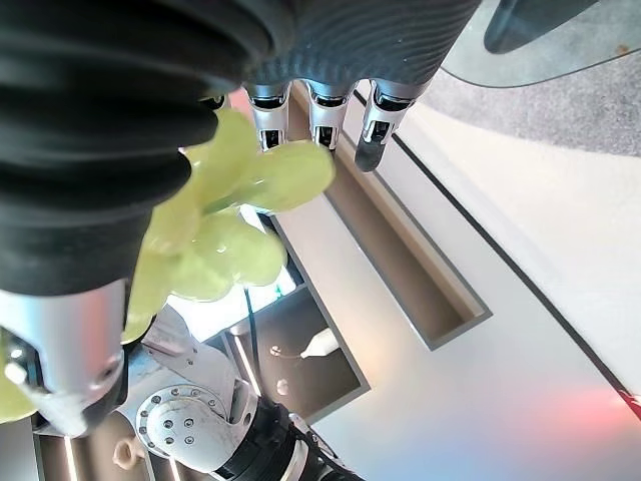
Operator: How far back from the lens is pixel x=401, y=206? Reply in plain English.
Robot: I'd estimate 145 centimetres.
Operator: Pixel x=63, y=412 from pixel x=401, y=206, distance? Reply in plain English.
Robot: I'd say 148 centimetres.
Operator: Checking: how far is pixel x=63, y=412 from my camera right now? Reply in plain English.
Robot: Pixel x=63, y=412 sits about 10 centimetres away.
